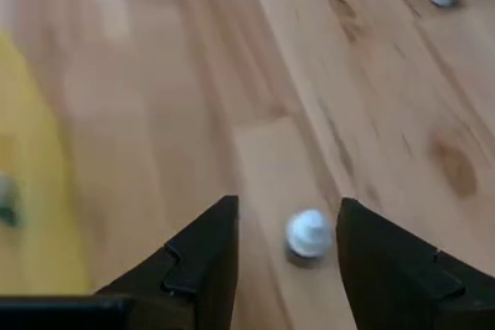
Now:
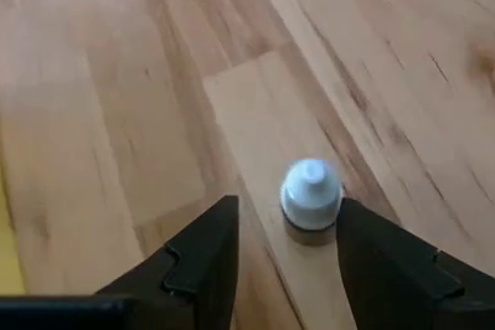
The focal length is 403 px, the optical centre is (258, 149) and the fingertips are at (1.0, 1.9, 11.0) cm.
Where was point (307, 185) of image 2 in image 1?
[309, 228]
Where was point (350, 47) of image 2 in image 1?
[345, 122]
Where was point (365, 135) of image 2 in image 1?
[350, 193]
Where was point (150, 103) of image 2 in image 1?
[191, 144]
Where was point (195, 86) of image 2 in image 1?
[226, 135]
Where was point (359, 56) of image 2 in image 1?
[351, 130]
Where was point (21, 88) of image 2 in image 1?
[89, 116]
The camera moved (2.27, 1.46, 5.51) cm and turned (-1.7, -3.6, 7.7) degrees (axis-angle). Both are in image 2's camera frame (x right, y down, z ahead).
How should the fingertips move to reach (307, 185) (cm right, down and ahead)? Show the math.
In image 1: (309, 228)
Lens distortion: small
Without the rotation = (309, 228) rotated by (1.7, 3.6, -7.7) degrees = (344, 207)
Shift in x = 344 - 307 = 37 px
Pixels from centre = 344 - 258 = 86 px
Depth = (focal length * move right - pixels from centre * move ahead) / shift = (403 * 2.27 - 86 * 5.51) / 37 = (914.81 - 473.86) / 37 = 440.95 / 37 = 11.9 cm
Right of the camera = (x - centre x) * depth / focal length = (307 - 258) * 11.9 / 403 = 1.4 cm
Down from the camera = (y - centre y) * depth / focal length = (185 - 149) * 11.9 / 403 = 1.1 cm
Offset = (right, down, depth) - fingertips = (1.4, 1.1, 11.9) - (1.0, 1.9, 11.0) = (0.4, -0.8, 0.9) cm
Is that point where the fingertips would close? maybe
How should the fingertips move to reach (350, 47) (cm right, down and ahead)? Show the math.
In image 1: (345, 122)
Lens distortion: small
Without the rotation = (345, 122) rotated by (1.7, 3.6, -7.7) degrees = (367, 96)
Shift in y = 96 - 47 = 49 px
Pixels from centre = 96 - 149 = -53 px
Depth = (focal length * move down - pixels from centre * move ahead) / shift = (403 * 1.46 - (-53) * 5.51) / 49 = (588.38 - (-292.03)) / 49 = 880.41 / 49 = 18.0 cm
Right of the camera = (x - centre x) * depth / focal length = (350 - 258) * 18.0 / 403 = 4.1 cm
Down from the camera = (y - centre y) * depth / focal length = (47 - 149) * 18.0 / 403 = -4.6 cm
Offset = (right, down, depth) - fingertips = (4.1, -4.6, 18.0) - (1.0, 1.9, 11.0) = (3.1, -6.5, 7.0) cm
Is that point where the fingertips would close? no
